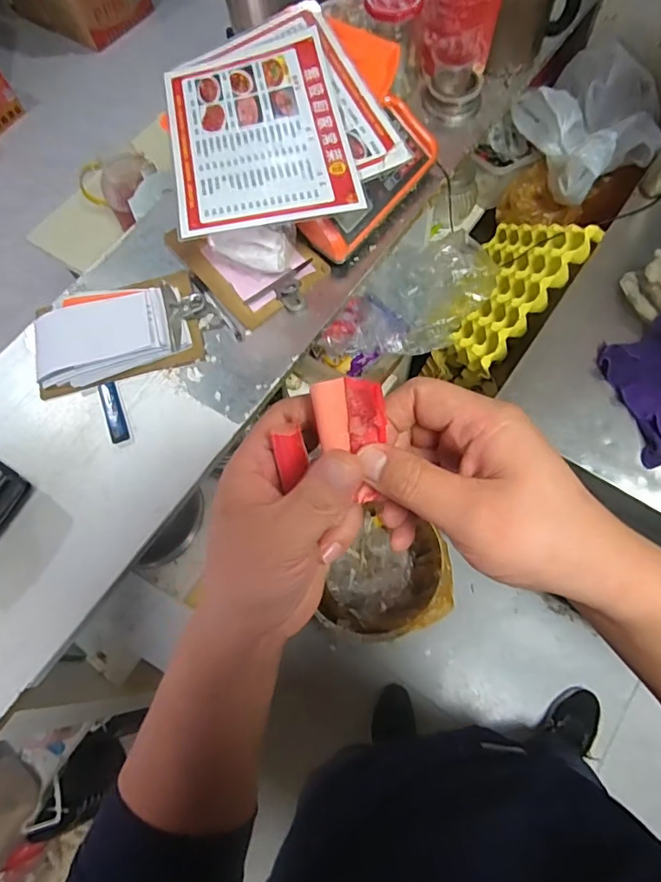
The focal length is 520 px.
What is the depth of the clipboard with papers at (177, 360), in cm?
68.7
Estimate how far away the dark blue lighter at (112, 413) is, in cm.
65.5
